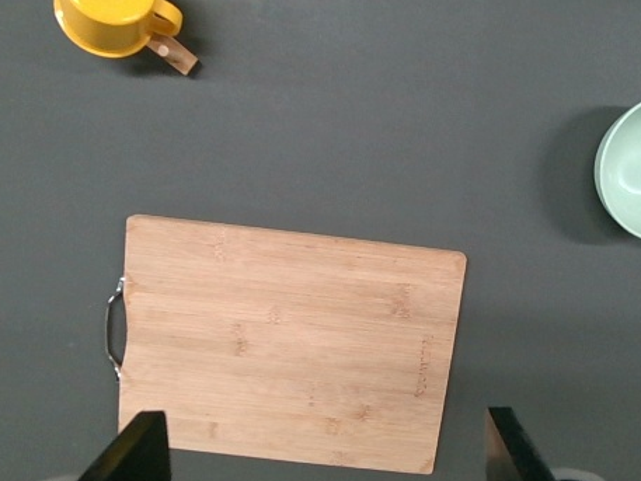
Q: How far apart are the spot at x=223, y=192 and the spot at x=285, y=286 in real space, point to point (cm)?
A: 10.9
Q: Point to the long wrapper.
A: Can't see any long wrapper.
Q: What is the depth value of the board at x=282, y=337 (cm)?
A: 54.7
Q: What is the distance between the camera and the spot at x=529, y=143 (cm)?
A: 50.9
